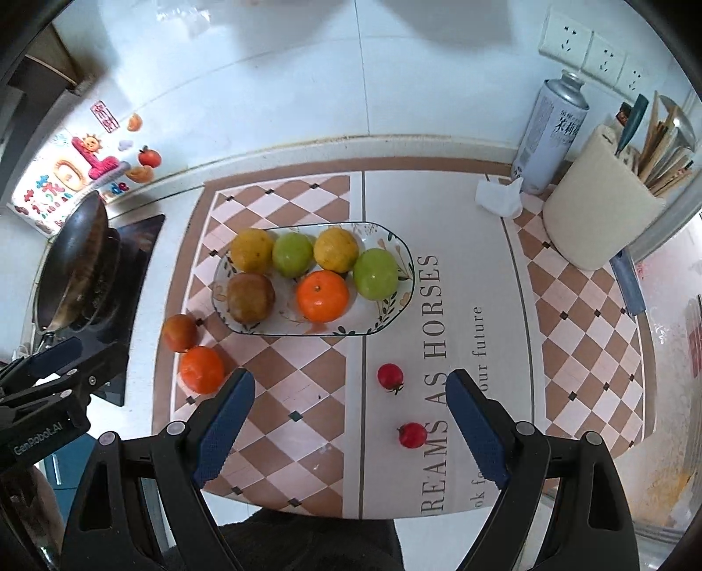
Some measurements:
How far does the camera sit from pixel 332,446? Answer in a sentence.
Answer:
From the lens, pixel 332,446 is about 0.294 m away.
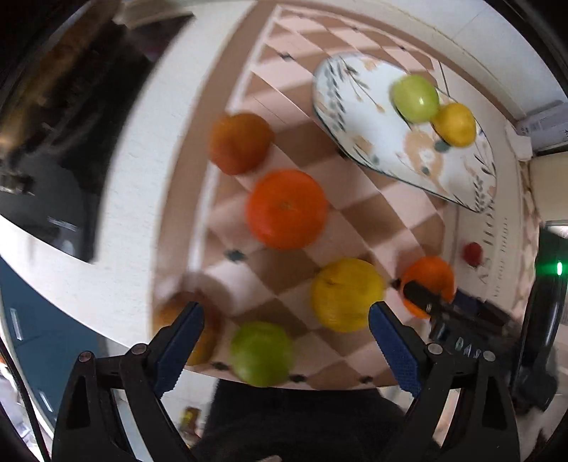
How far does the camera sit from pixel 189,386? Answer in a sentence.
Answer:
From the lens, pixel 189,386 is about 0.965 m away.
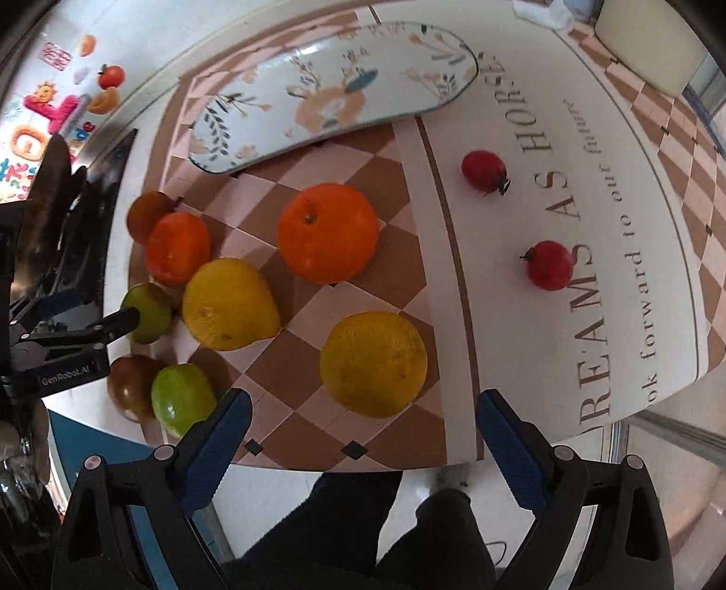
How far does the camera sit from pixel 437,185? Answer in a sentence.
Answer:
From the lens, pixel 437,185 is about 0.190 m away.
